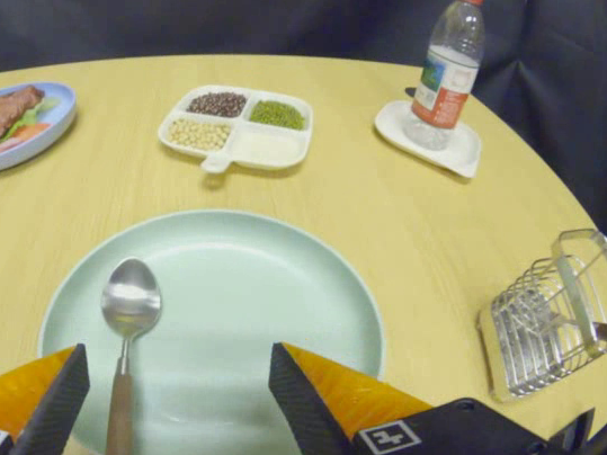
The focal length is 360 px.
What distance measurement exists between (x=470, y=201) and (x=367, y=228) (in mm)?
146

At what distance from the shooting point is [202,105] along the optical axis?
0.41 metres

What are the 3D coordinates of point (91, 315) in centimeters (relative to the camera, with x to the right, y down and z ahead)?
(-12.8, 6.8, 19.5)

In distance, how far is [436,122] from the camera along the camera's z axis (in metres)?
0.40

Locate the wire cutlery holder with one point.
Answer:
(556, 311)

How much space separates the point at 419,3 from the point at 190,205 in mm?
829

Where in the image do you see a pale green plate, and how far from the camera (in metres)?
[269, 288], 0.246 metres

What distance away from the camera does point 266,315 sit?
231mm

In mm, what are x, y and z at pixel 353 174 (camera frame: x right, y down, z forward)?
(52, -60, 367)

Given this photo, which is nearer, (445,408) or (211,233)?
(445,408)

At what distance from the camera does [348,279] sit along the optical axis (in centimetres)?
24.1

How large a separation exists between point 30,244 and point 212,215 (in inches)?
6.03

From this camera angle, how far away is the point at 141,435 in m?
0.15

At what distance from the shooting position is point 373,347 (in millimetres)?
210

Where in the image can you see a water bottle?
[448,69]

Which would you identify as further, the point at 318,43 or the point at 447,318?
the point at 318,43

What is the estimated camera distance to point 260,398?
0.19m

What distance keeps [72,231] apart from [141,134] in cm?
16.7

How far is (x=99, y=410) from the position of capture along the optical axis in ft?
0.50

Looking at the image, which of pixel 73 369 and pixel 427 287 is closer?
pixel 73 369

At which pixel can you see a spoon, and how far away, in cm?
(125, 367), 16.7 cm
